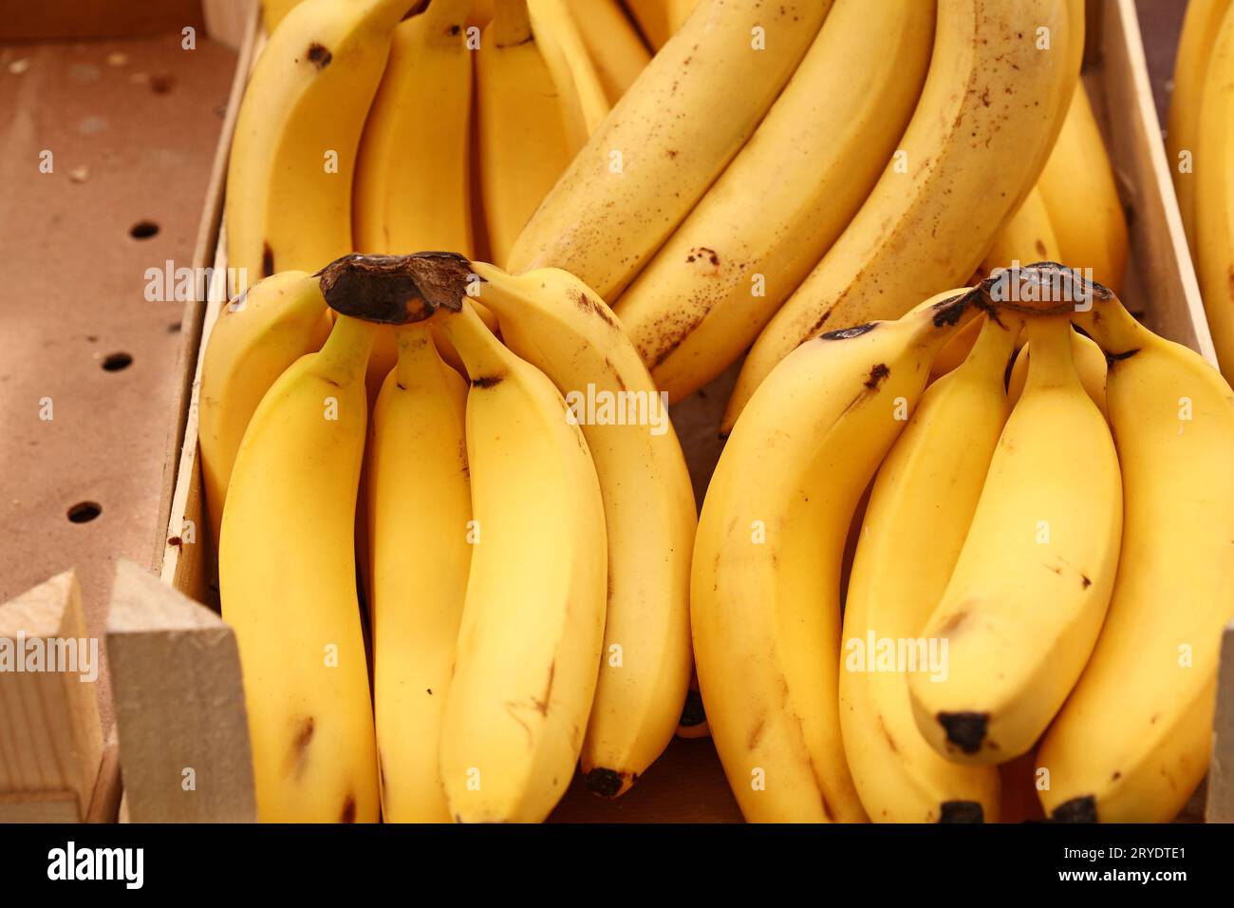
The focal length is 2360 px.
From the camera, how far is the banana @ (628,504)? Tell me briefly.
Relative to the camera, the banana @ (628,504) sits at a depth of 77.2 centimetres.
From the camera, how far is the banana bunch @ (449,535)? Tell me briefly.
Relative to the camera, the banana bunch @ (449,535) sits at a depth of 75.7 centimetres.
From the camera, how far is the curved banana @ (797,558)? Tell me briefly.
Relative to the camera, the curved banana @ (797,558) sits at a depth of 74.7 centimetres.
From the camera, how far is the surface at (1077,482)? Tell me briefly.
Relative to the camera, the surface at (1077,482) sits at a depth of 71.5 centimetres.
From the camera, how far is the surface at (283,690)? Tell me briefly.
Relative to the camera, the surface at (283,690) sits at a depth of 71.3 centimetres.
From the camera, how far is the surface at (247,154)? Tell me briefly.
Relative to the camera, the surface at (247,154) sits at a depth of 86.2 centimetres.
